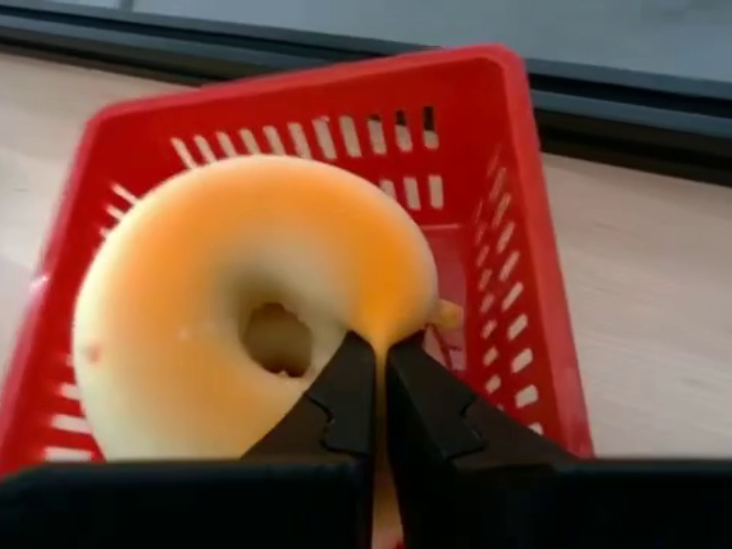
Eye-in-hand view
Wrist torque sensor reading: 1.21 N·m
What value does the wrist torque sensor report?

1.21 N·m

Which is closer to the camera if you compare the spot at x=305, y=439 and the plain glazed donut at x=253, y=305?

spot at x=305, y=439

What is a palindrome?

A palindrome is a word or phrase that reads the same forwards and backwards.

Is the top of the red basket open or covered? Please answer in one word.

Open

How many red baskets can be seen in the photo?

One red basket

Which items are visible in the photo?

A ring-shaped orange and cream object, a red plastic basket, and a dark gripper are visible on a pale surface.

